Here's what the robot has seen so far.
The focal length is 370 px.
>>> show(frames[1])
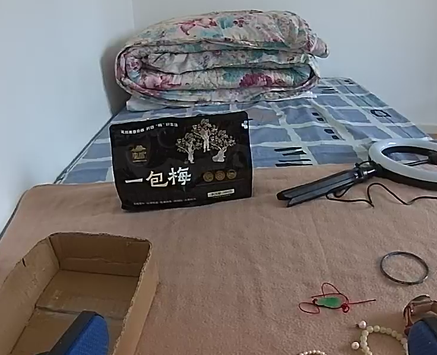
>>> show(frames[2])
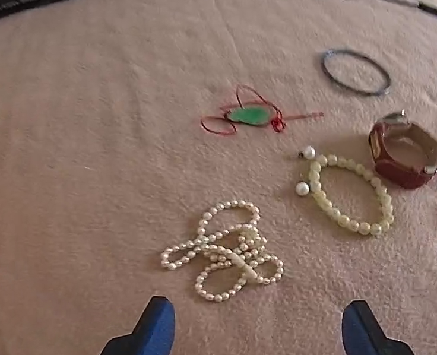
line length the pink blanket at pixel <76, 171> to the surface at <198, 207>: 3.4 inches
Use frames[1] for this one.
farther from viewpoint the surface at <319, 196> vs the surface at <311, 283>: the surface at <319, 196>
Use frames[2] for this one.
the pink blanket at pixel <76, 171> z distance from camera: 9.1 inches
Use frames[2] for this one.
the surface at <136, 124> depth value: 10.2 inches
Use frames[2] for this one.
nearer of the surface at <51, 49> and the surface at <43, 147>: the surface at <43, 147>
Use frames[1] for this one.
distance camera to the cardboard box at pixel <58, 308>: 16.1 inches
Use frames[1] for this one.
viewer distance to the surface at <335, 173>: 27.4 inches
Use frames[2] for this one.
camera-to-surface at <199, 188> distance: 9.0 inches
